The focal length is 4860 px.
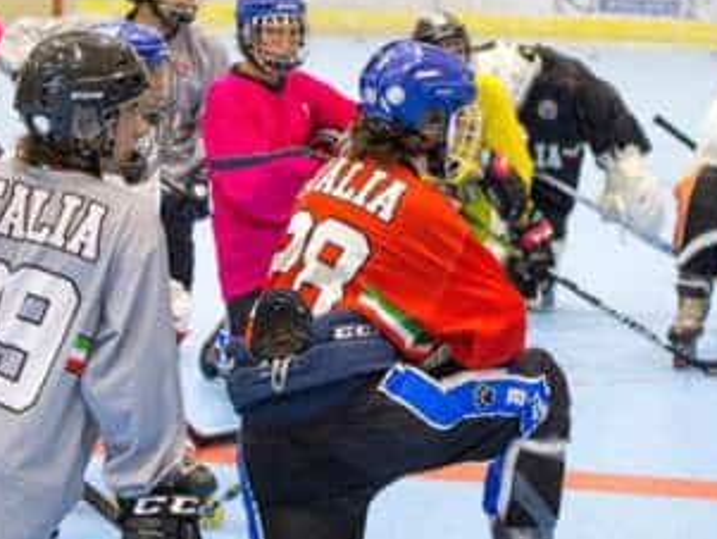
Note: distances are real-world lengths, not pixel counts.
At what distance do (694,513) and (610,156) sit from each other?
5.88 metres

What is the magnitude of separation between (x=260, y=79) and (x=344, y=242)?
355cm

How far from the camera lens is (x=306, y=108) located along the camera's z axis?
13.1 metres

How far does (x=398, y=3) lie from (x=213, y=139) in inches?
1030

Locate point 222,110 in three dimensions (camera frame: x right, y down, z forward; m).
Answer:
(-0.36, -0.42, 12.86)

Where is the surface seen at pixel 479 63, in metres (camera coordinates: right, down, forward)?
(0.45, -0.77, 18.04)

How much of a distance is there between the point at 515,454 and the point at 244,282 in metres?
3.23

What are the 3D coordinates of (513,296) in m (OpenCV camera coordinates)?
(0.31, 0.05, 9.70)

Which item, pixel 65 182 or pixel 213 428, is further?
pixel 213 428

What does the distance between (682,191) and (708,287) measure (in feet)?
1.40

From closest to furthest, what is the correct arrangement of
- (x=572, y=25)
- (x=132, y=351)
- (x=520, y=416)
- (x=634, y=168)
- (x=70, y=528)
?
1. (x=132, y=351)
2. (x=520, y=416)
3. (x=70, y=528)
4. (x=634, y=168)
5. (x=572, y=25)

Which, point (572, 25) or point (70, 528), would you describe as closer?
point (70, 528)

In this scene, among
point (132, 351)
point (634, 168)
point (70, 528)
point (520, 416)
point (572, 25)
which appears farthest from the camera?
point (572, 25)

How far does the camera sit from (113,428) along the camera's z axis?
26.5ft

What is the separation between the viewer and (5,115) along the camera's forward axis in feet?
90.2

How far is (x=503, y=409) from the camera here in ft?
31.6

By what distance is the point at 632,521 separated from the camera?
40.5 ft

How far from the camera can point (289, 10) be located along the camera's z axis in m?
12.7

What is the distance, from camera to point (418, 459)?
9538 millimetres

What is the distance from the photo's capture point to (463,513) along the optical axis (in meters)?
12.4

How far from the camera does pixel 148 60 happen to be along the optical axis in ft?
39.9

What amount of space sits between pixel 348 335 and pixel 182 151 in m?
5.20
